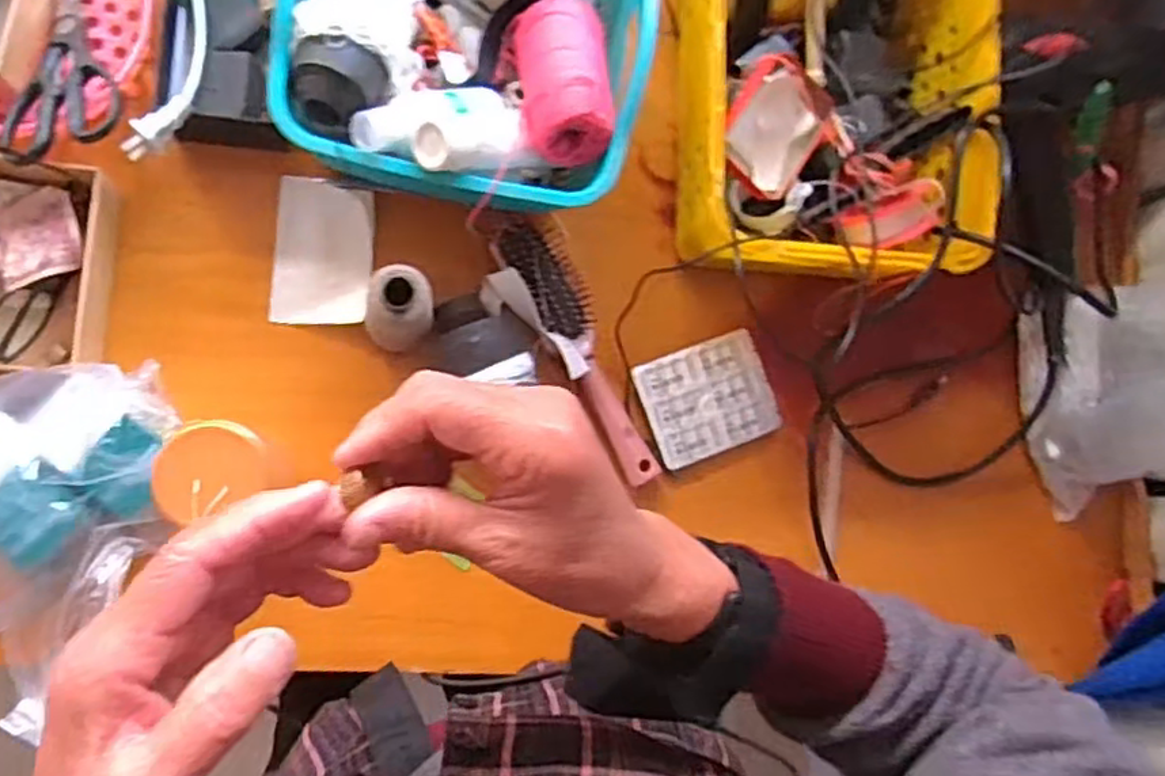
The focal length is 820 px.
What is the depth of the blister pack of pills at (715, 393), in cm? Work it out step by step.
Edges: (647, 423), (767, 378)
Actual span ≈ 10.2 cm
Span in the image = √((767 − 647)² + (423 − 378)²) = 128 px
Distance from the camera = focal length × actual span ÷ span in the image = 820 × 10.2 ÷ 128 = 65.3 cm
